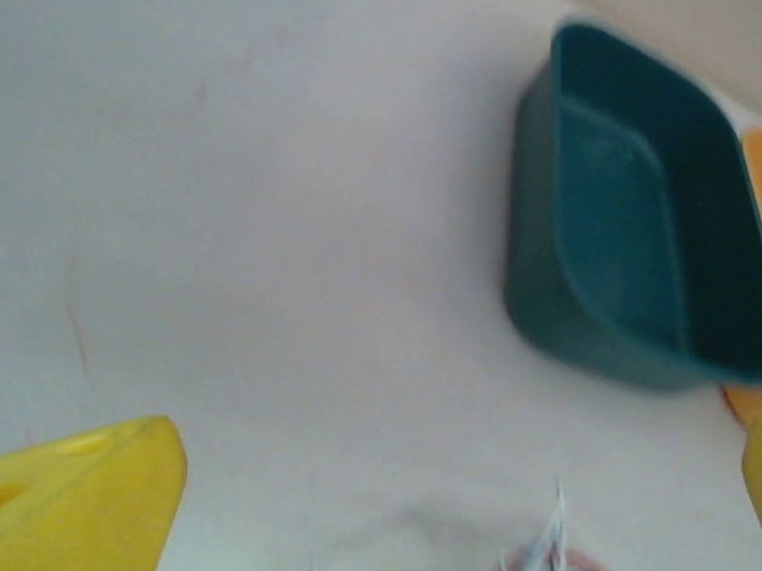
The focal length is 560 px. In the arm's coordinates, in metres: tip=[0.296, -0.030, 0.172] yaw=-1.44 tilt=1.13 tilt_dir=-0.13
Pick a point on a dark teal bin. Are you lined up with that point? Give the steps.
Dark teal bin: pixel (641, 279)
Spot straight below the gripper: (262, 544)
Offset right in the picture: about 0.217 m
Offset up in the picture: about 0.168 m
Picture right, in the arm's axes = (cos(yaw), sin(yaw)) = (cos(-1.44), sin(-1.44)) = (0.130, -0.991)
Picture up, in the arm's axes = (-sin(yaw), cos(yaw)) = (0.991, 0.130)
Move = offset right * picture right + offset up * picture up = 0.217 * (0.130, -0.991) + 0.168 * (0.991, 0.130) = (0.195, -0.193) m
Target = tip + move = (0.296, -0.030) + (0.195, -0.193) = (0.491, -0.223) m
Distance to move = sqrt(0.195^2 + (-0.193)^2) = 0.274 m
Lined up (within 0.02 m)? 0.274 >= 0.02, so no
